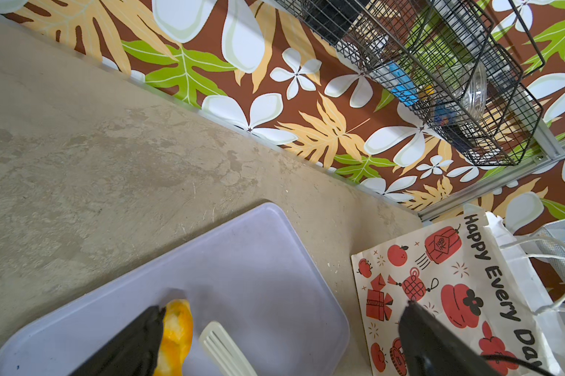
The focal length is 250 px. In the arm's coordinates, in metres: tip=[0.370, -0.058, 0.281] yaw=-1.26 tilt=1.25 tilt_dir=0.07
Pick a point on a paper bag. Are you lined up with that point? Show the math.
Paper bag: pixel (442, 265)
Spot straight below the gripper: (142, 372)
Gap right in the picture ≈ 0.353 m
Gap up in the picture ≈ 0.129 m
Picture right, in the arm's axes = (cos(yaw), sin(yaw)) = (cos(-1.26), sin(-1.26)) = (0.306, -0.952)
Picture up, in the arm's axes = (-sin(yaw), cos(yaw)) = (0.952, 0.306)
Move = gap right × picture right + gap up × picture up = 0.353 × (0.306, -0.952) + 0.129 × (0.952, 0.306) = (0.231, -0.297) m
Target = tip + move = (0.370, -0.058) + (0.231, -0.297) = (0.601, -0.355) m
Length of the move = √(0.231² + (-0.297)²) = 0.376 m
Lined up (within 0.02 m)? 0.376 ≥ 0.02, so no
